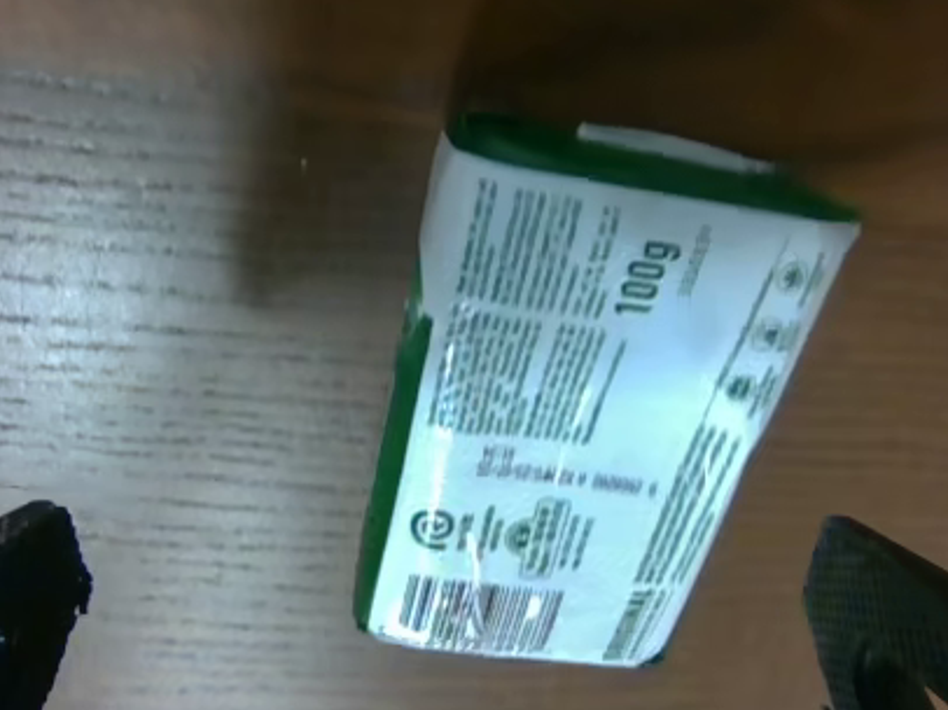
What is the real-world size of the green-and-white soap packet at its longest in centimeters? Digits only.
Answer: 9
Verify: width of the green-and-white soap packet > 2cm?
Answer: Yes.
